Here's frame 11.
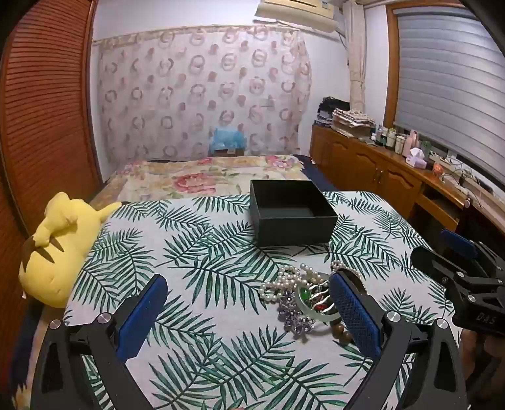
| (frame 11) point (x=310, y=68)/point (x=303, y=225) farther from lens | Point (x=310, y=68) |
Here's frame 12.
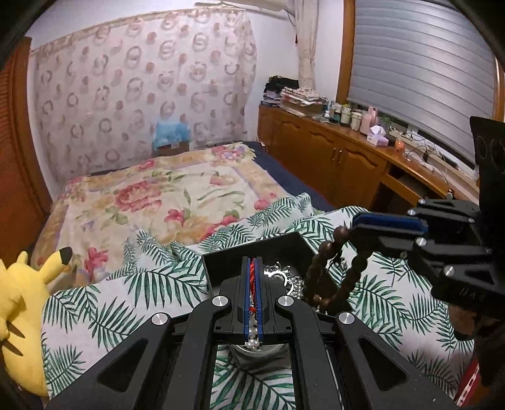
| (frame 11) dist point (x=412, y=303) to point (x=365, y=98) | 225.0 centimetres |
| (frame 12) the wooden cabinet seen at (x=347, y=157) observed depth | 120.3 centimetres |
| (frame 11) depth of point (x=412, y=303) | 21.2 centimetres |
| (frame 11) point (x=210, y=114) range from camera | 192.8 centimetres |
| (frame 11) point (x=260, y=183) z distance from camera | 39.1 centimetres |
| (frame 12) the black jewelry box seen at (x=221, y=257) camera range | 21.8 centimetres |
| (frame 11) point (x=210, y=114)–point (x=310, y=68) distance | 123.9 centimetres |
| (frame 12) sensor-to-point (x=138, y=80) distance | 119.9 centimetres |
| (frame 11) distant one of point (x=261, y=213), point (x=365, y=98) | Point (x=365, y=98) |
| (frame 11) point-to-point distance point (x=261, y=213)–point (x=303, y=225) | 11.1 centimetres |
